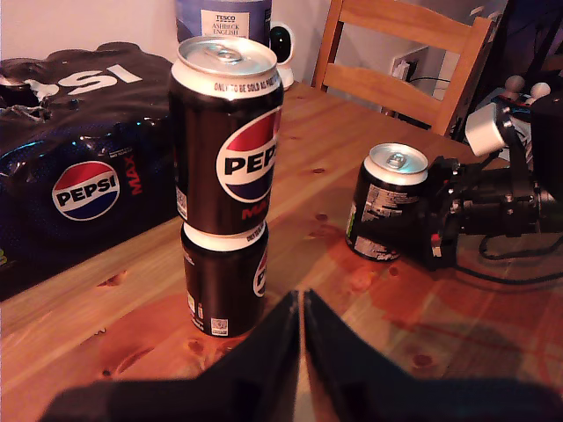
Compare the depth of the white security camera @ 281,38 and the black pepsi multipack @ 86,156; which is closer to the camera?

That would be the black pepsi multipack.

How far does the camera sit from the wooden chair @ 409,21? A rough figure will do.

Close to 754 millimeters.

